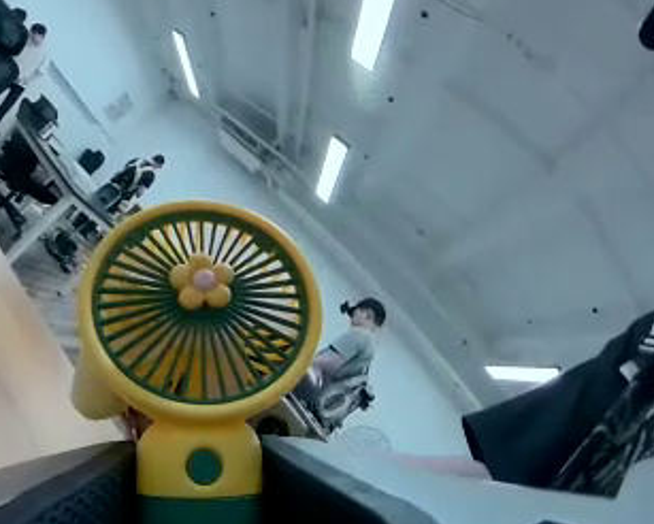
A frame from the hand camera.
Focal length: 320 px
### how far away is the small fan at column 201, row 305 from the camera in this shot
In this image, the depth of the small fan at column 201, row 305 is roughly 0.08 metres.

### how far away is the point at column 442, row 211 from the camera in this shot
In this image, the depth of the point at column 442, row 211 is roughly 3.90 metres.

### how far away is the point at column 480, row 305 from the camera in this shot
In this image, the depth of the point at column 480, row 305 is roughly 4.39 metres.

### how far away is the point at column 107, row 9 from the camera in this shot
In this image, the depth of the point at column 107, row 9 is roughly 3.30 metres.

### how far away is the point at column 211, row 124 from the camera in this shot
In this image, the depth of the point at column 211, row 124 is roughly 5.41 metres.

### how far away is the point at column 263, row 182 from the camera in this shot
In this image, the depth of the point at column 263, row 182 is roughly 5.37 metres.

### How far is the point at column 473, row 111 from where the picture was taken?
From the viewpoint of this photo, the point at column 473, row 111 is 2.83 metres away.

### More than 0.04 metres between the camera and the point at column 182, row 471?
Yes

